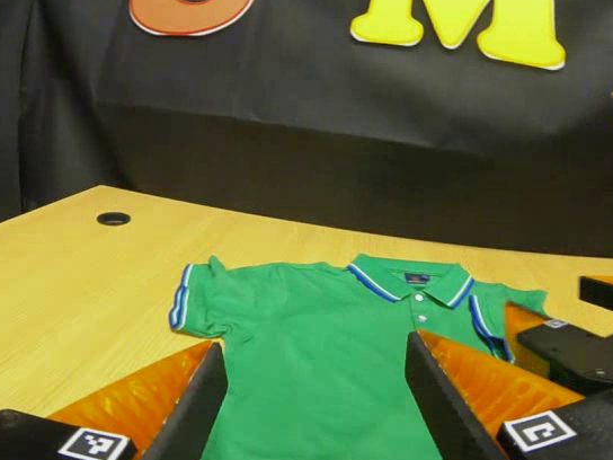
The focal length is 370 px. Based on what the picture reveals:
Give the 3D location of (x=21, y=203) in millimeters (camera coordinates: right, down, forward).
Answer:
(-621, -38, 605)

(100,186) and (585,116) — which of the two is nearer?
(585,116)

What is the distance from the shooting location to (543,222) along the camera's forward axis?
1.675ft

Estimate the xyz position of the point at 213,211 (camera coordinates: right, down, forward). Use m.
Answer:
(-0.157, -0.033, 0.596)

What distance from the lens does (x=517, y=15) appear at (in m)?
0.38

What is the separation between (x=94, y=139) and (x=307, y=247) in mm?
476

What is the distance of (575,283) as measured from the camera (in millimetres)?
427

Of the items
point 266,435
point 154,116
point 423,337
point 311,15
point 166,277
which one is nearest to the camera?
point 423,337

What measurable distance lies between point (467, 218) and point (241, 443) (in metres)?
0.48

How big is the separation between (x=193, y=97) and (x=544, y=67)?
567 mm

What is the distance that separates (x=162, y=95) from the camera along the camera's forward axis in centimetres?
54.0

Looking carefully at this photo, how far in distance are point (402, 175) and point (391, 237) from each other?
0.384 ft

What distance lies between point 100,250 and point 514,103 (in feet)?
2.08

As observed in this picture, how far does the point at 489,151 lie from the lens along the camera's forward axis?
48.0cm

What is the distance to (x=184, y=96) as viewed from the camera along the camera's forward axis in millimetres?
537

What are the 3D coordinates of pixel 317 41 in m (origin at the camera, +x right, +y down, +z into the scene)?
(0.013, -0.324, 0.480)

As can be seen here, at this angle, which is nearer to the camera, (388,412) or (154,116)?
(388,412)

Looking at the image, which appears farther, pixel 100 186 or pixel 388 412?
pixel 100 186

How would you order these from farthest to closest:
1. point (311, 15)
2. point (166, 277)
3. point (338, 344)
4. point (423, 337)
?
point (311, 15)
point (166, 277)
point (338, 344)
point (423, 337)

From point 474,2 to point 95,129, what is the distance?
2.340 feet

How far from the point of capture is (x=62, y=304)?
31.9cm

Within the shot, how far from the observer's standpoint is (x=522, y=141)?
45.9 cm

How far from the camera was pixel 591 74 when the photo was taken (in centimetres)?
37.9
